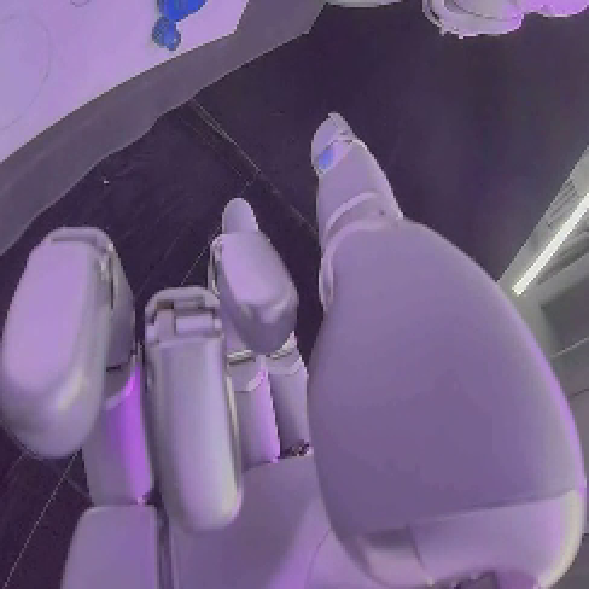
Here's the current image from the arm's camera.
Depth-wise, which is further back, the spot at pixel (x=452, y=105) or the spot at pixel (x=66, y=56)? Looks like the spot at pixel (x=452, y=105).
From the camera's viewpoint, is the spot at pixel (x=464, y=66) closer in than the spot at pixel (x=97, y=10)? (yes/no) no
How far from the camera would you say the spot at pixel (x=92, y=10) is? Around 6.3 in.
The spot at pixel (x=416, y=155): more than 83 in from the lens or not? (yes/no) no
